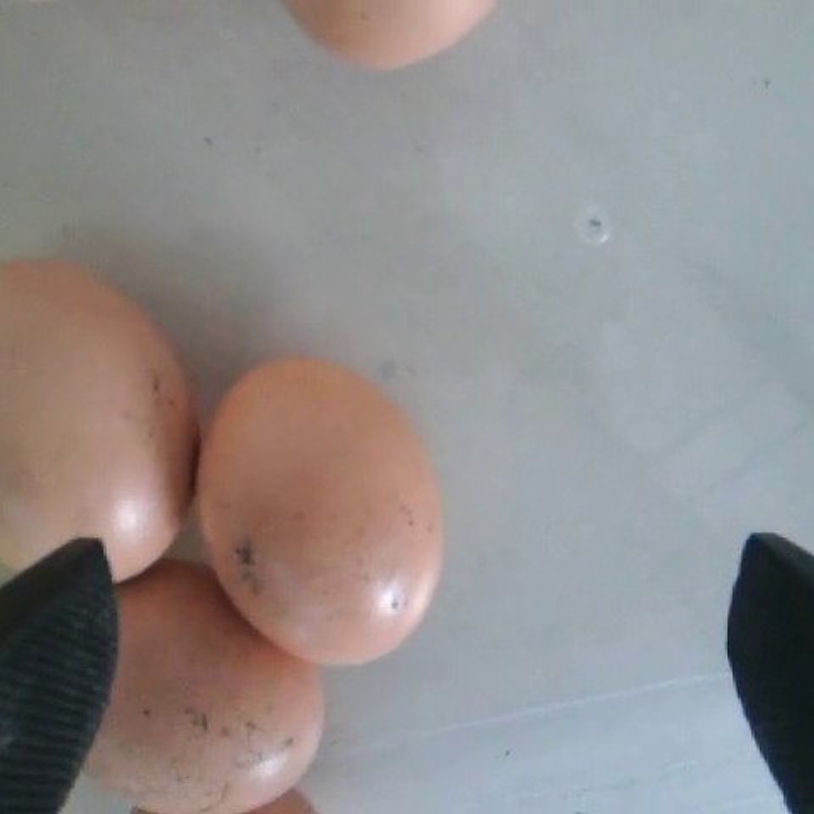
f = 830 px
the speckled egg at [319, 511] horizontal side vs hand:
left
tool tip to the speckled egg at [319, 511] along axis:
0.015 meters
